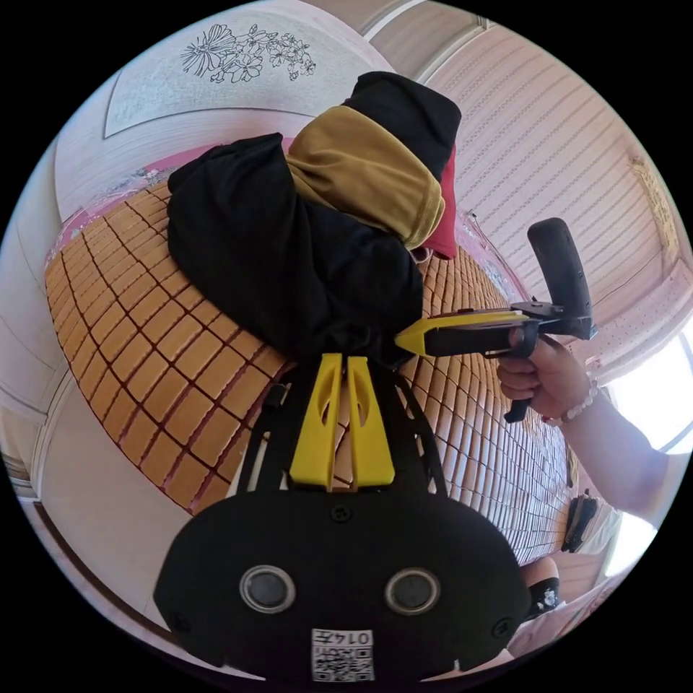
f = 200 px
Relative to the camera, the spot at column 470, row 445 sits at a depth of 21.4 cm.
Measured in 3D, the distance from the spot at column 309, row 458 to the spot at column 212, row 403 is 10.1 cm.
Measured point to point, the spot at column 268, row 207 and the spot at column 177, row 421 are 19.6 cm apart.
